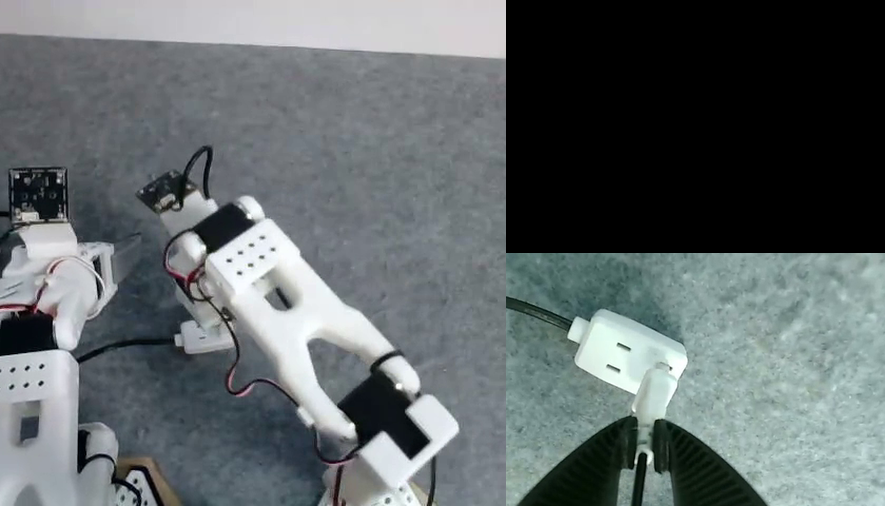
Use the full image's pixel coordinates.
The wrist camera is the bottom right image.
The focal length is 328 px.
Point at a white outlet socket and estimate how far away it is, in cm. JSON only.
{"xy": [628, 352], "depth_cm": 14.9}
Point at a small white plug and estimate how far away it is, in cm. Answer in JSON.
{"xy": [654, 393], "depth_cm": 13.0}
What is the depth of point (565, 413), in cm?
18.4
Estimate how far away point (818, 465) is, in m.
0.196
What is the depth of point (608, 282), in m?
0.152
